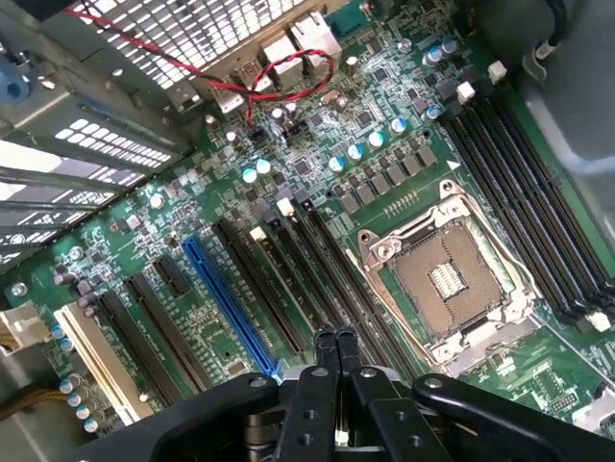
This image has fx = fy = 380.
the surface at (352, 371) vs the surface at (331, 79) nearer: the surface at (352, 371)
the surface at (374, 213) distance from viewpoint: 223 mm
the surface at (574, 336) depth: 224 mm
